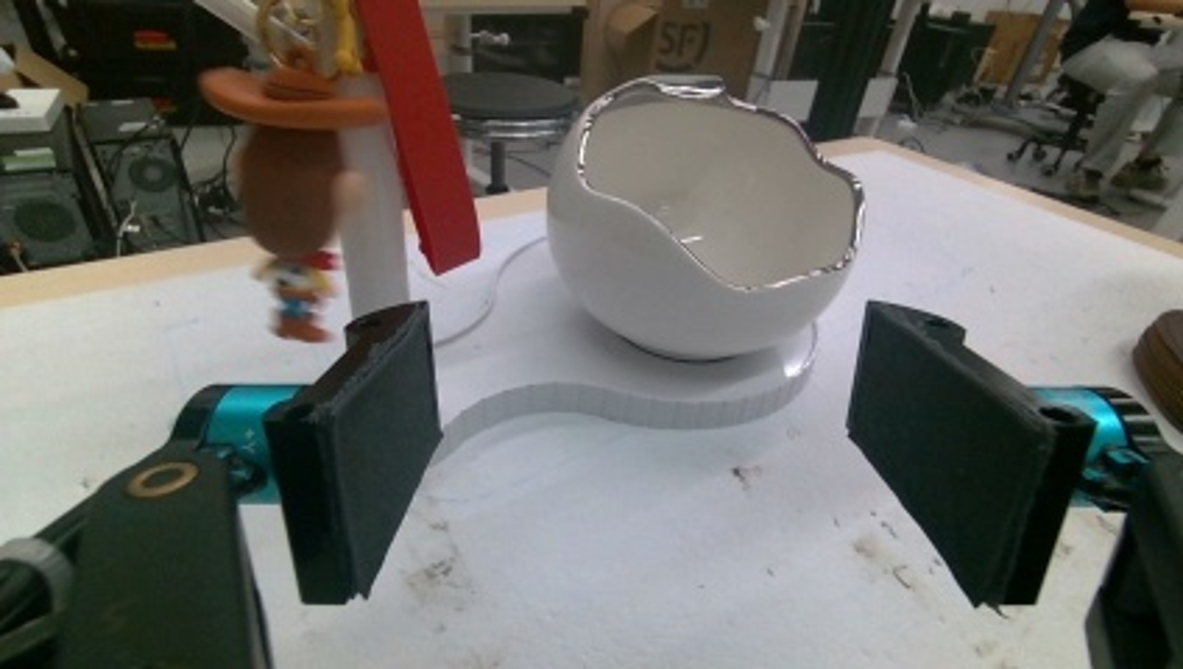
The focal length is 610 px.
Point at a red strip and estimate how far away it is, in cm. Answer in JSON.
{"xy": [433, 174], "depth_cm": 16.5}
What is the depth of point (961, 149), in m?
3.154
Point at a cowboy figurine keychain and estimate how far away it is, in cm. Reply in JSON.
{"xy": [302, 190], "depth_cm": 14.5}
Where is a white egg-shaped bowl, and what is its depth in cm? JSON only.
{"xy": [704, 213], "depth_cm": 31.7}
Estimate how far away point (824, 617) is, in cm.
19.0
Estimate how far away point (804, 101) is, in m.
2.240
